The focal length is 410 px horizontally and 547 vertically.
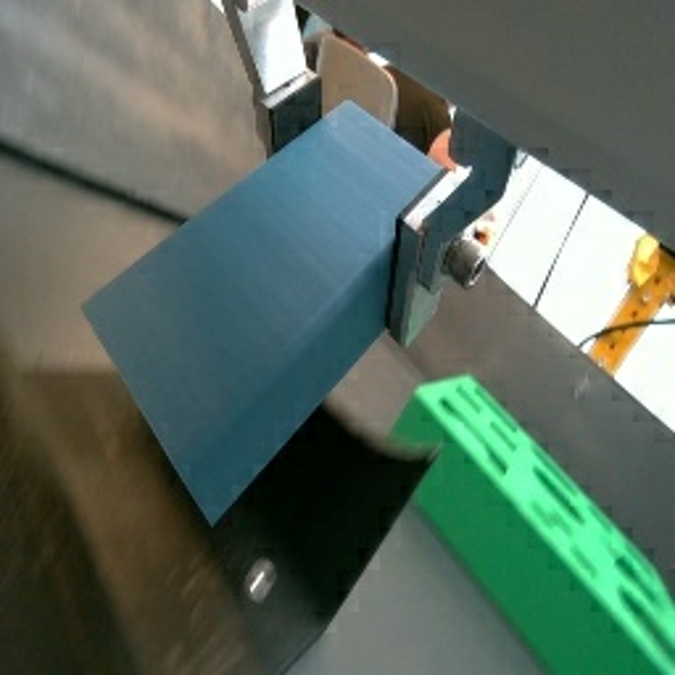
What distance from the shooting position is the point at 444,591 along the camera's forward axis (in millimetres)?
243

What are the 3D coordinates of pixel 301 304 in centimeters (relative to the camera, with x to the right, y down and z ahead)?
(-0.7, -0.6, 10.4)

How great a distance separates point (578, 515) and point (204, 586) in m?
0.348

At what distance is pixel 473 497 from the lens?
277mm

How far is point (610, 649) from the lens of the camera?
0.784 feet

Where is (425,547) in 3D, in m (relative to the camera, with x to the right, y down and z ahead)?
(0.062, 0.102, 0.266)

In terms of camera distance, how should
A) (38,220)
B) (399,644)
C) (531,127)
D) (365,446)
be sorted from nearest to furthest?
(531,127)
(365,446)
(399,644)
(38,220)

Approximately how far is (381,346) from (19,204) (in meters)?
0.403

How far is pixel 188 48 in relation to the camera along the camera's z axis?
0.409 metres

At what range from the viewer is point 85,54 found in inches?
12.23

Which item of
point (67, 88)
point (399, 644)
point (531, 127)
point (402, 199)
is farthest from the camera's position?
point (67, 88)

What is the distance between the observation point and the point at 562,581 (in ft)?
0.825

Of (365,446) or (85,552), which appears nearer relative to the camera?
(85,552)

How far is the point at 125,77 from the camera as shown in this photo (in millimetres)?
339

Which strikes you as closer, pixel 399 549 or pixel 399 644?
pixel 399 644

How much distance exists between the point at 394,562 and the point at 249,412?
0.169 meters

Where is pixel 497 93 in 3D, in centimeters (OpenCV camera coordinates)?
(2.6, -2.9, 6.4)

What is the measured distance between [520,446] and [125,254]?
36.6 centimetres

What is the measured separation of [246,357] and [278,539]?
94mm

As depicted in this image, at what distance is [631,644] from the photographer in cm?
23.5

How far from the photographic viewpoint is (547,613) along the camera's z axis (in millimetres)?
254

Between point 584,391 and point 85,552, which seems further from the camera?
point 584,391

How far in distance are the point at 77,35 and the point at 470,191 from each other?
1.115ft
